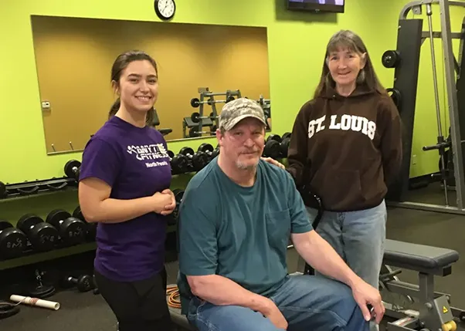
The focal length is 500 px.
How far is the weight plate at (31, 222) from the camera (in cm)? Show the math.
Opposite edges: (19, 229), (38, 216)
Actual size ≈ 14.7 cm
Size in pixels = sqrt((38 - 19)^2 + (229 - 216)^2) = 23 px
Distance from the camera = focal length * actual size / size in pixels = 500 * 14.7 / 23 = 319.6 cm
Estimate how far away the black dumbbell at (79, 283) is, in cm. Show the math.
Opposite edges: (65, 284), (93, 282)
Actual size ≈ 18.6 cm
Size in pixels = sqrt((93 - 65)^2 + (284 - 282)^2) = 28 px
Distance from the camera = focal length * actual size / size in pixels = 500 * 18.6 / 28 = 332.1 cm
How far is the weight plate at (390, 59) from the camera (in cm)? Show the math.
Opposite edges: (381, 59), (400, 59)
Actual size ≈ 18.8 cm
Size in pixels = 400 - 381 = 19 px
Distance from the camera = focal length * actual size / size in pixels = 500 * 18.8 / 19 = 494.7 cm
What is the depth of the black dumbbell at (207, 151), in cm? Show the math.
Opposite edges: (196, 151), (219, 151)
Actual size ≈ 18.0 cm
Size in pixels = 219 - 196 = 23 px
Distance from the camera = focal length * actual size / size in pixels = 500 * 18.0 / 23 = 391.3 cm
